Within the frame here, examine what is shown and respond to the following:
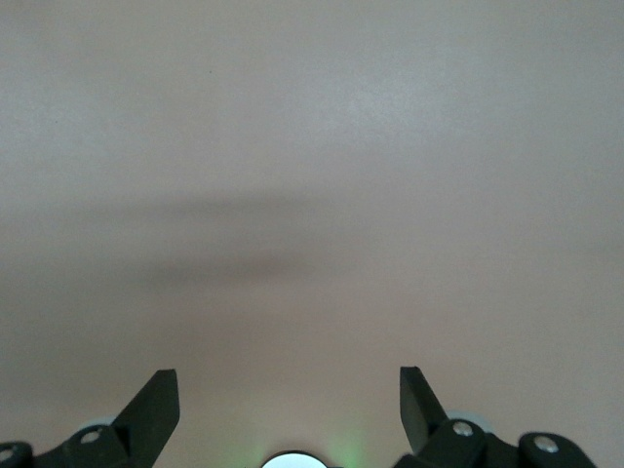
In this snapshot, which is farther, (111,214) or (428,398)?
(111,214)

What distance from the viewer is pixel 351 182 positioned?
1.928 feet

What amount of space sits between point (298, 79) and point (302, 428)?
1.965 feet

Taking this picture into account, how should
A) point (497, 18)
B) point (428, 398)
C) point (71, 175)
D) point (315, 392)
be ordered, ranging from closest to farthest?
1. point (428, 398)
2. point (497, 18)
3. point (71, 175)
4. point (315, 392)

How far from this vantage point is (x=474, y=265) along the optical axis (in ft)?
2.020

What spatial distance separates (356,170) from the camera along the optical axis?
58.3 cm

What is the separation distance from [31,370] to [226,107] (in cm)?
57.2

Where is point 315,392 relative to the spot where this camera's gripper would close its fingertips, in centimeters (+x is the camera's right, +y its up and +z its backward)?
(1.2, -22.0, -50.7)

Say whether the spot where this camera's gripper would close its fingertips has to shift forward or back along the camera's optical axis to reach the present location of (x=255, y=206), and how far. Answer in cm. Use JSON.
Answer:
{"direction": "forward", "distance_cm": 43.4}

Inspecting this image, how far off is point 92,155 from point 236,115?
233 mm

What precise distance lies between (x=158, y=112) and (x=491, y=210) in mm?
534

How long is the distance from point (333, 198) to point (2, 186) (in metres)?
0.523

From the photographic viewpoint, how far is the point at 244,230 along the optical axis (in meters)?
0.606

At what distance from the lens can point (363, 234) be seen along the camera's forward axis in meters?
0.607

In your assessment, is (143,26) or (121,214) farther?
(121,214)

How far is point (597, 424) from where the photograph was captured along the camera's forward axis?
26.94 inches

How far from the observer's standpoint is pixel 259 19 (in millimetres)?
530

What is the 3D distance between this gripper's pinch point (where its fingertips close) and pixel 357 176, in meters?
0.454

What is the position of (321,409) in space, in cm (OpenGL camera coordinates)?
(1.2, -31.5, -67.9)

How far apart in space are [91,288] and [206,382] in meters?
0.254

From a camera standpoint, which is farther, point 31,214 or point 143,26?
point 31,214

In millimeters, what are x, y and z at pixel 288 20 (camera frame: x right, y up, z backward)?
(-37, 304, -531)

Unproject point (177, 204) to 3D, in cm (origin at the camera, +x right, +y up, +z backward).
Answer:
(-21.6, 4.9, -59.5)

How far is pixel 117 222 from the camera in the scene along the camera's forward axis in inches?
23.70

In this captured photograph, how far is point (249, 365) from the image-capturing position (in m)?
0.658

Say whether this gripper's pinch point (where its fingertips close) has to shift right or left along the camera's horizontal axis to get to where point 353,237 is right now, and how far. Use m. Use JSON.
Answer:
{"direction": "right", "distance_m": 0.073}

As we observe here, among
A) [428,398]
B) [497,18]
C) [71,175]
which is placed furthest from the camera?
[71,175]
